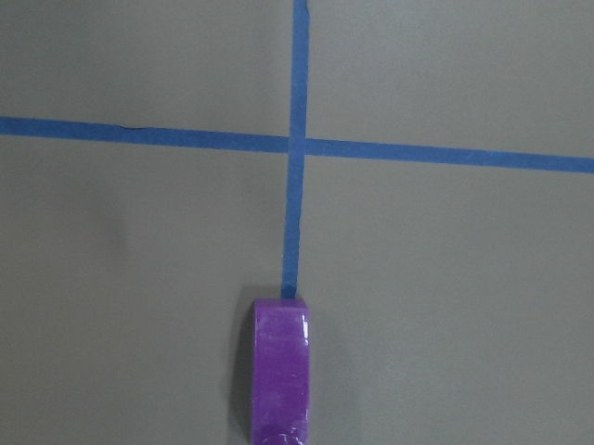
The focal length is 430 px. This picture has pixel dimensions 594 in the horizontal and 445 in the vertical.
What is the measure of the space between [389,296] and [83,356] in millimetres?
189

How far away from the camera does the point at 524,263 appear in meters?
0.283

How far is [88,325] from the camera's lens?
0.255 metres

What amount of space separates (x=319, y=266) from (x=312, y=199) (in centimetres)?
4.2

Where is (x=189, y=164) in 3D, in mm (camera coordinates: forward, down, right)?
(254, -36, -63)

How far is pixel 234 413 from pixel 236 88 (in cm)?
19.9

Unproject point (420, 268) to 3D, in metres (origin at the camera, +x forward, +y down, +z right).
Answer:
(0.276, 0.028, 0.079)

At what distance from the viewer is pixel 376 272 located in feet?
0.895

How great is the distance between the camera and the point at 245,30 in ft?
0.820

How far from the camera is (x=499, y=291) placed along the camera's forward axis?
282mm

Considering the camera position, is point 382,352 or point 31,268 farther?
point 382,352

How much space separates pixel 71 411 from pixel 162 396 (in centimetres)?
5.4

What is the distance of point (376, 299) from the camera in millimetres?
274

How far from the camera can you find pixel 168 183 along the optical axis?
0.253 meters

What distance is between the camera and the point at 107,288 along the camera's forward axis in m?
0.254

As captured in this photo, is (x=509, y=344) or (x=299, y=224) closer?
(x=299, y=224)

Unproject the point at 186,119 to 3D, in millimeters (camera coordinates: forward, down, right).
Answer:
(251, -62, -65)

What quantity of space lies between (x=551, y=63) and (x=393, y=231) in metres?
0.147

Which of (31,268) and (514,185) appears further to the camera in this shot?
(514,185)

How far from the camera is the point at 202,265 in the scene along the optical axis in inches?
10.23
